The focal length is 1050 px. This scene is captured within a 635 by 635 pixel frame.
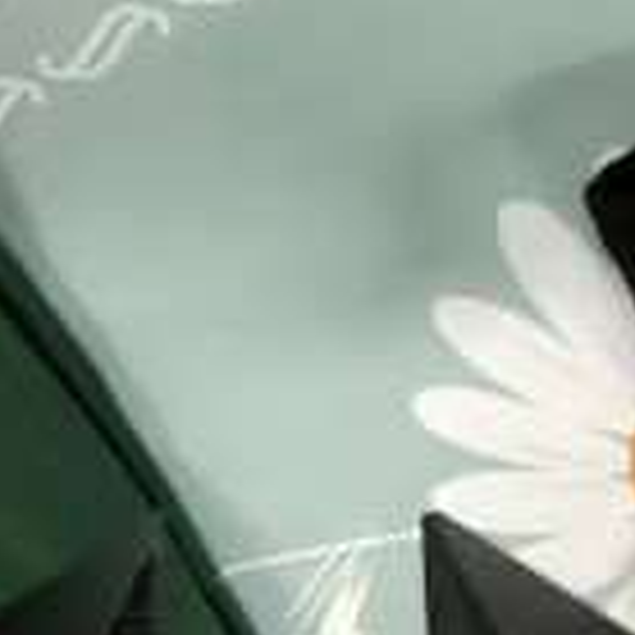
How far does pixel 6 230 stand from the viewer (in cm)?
24.6

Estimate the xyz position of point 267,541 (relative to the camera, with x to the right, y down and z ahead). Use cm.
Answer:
(-1.2, 5.4, 25.2)

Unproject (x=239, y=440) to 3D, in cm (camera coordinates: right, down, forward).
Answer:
(-1.8, 2.9, 24.3)

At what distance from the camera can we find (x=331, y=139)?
0.20 metres

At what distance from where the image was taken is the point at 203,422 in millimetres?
245

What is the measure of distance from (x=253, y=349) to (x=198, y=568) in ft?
0.22

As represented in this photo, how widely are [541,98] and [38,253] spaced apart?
122 mm

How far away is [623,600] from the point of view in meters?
0.22

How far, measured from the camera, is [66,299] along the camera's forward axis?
0.25 m

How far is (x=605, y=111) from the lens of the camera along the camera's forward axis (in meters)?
0.18

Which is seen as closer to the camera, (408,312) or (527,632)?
(527,632)

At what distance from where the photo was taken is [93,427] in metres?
0.26

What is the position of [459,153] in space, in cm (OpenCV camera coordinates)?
(2.6, -3.0, 19.4)

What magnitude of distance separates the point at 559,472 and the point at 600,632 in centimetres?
7.2

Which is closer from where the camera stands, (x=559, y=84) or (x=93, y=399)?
(x=559, y=84)

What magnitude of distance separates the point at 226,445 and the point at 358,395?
3.9 cm

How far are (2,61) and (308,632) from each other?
0.15 m

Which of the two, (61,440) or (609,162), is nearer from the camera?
(609,162)

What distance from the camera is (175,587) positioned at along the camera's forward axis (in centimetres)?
26.2

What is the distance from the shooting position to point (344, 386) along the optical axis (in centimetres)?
22.5

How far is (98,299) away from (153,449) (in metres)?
0.04
